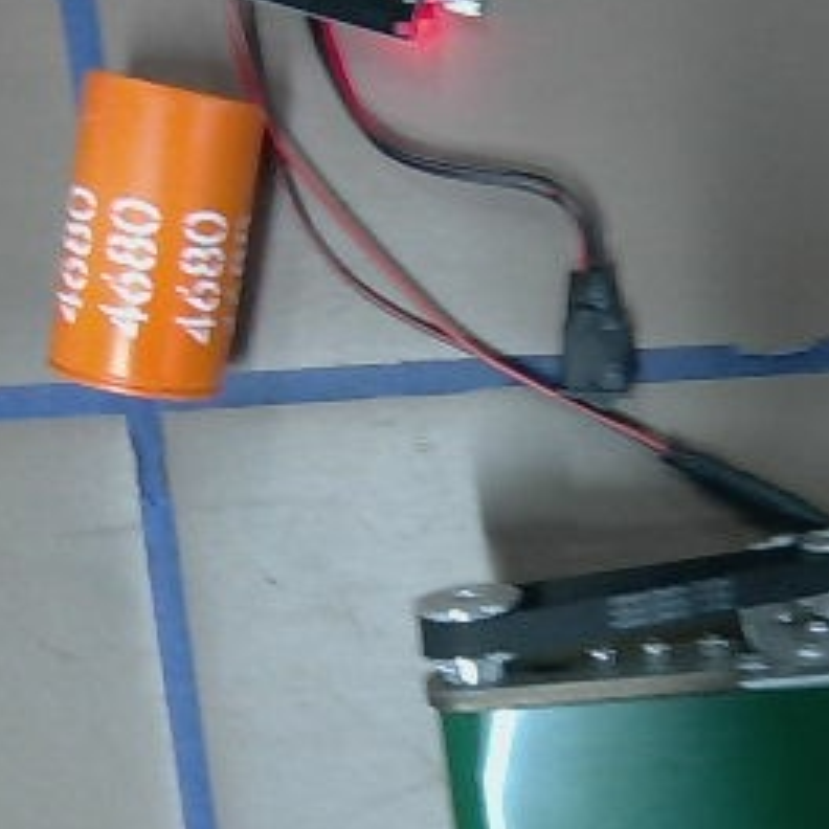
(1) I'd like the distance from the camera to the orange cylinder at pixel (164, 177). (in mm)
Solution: Close to 360mm.
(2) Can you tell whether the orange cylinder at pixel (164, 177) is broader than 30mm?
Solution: Yes
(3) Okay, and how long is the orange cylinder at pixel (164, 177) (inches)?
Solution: Approximately 3.0in.
